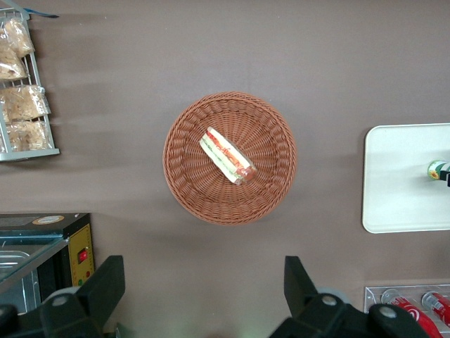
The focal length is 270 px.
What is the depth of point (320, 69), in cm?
59.5
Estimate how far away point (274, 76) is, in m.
0.598
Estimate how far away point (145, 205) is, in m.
0.637
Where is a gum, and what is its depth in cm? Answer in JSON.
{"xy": [437, 169], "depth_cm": 60.2}
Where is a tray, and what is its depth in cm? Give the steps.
Location: (401, 183)
Edge pixels: (406, 124), (406, 232)
Size in the image = 232 − 124 = 108 px
Physical size ≈ 25.6 cm
Depth = focal length × physical size / size in the image = 270 × 25.6 / 108 = 64.0 cm
